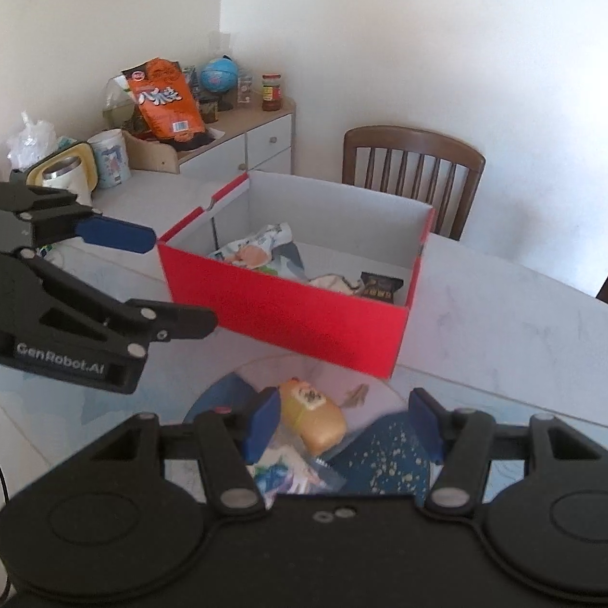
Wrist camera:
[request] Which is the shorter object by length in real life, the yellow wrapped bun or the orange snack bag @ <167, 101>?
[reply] The yellow wrapped bun
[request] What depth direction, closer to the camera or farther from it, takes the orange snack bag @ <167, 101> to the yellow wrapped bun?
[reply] Closer
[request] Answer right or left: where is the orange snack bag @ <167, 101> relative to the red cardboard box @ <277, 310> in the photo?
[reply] Left
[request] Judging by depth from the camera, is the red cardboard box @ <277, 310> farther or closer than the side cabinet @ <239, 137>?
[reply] Closer
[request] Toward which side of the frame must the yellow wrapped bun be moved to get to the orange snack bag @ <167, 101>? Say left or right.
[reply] Left
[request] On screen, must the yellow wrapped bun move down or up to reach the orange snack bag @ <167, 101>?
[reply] Up
